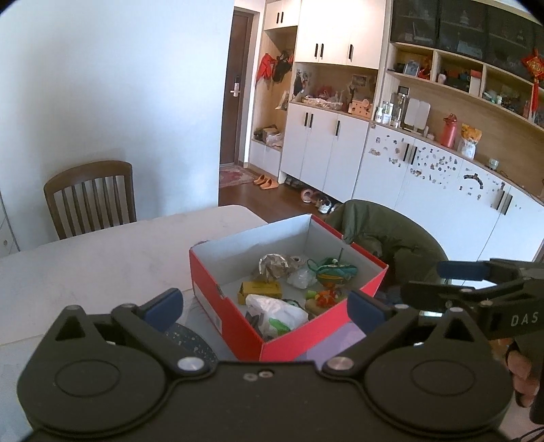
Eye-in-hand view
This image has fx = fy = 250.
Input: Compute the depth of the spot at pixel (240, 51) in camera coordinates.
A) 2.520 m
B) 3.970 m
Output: A
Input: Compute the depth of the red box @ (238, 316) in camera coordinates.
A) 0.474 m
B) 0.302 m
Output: B
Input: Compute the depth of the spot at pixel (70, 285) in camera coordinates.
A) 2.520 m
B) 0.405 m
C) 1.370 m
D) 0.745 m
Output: B
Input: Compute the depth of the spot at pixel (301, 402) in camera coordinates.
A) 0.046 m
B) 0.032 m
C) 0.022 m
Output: A
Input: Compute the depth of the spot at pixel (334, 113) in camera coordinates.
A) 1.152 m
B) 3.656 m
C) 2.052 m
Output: C
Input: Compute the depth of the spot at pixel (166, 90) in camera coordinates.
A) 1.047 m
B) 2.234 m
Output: A
